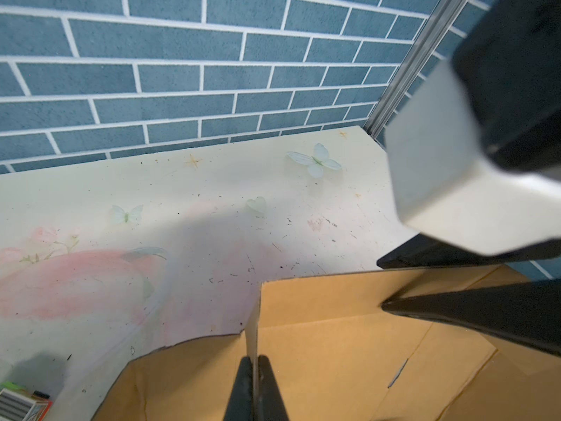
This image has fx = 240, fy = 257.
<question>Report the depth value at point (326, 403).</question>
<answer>190 mm.</answer>
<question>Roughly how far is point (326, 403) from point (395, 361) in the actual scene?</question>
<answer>65 mm.</answer>
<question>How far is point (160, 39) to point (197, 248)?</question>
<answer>260 mm.</answer>
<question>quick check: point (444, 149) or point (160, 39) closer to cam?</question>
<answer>Point (444, 149).</answer>
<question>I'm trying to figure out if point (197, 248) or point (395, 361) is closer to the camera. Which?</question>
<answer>Point (395, 361).</answer>
